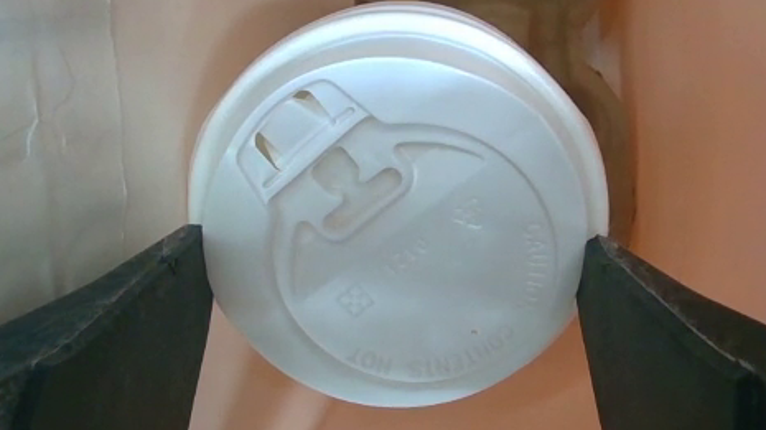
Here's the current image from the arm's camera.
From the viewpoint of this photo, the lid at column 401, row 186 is 5.2 in away.
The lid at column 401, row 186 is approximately 3.0 in in width.
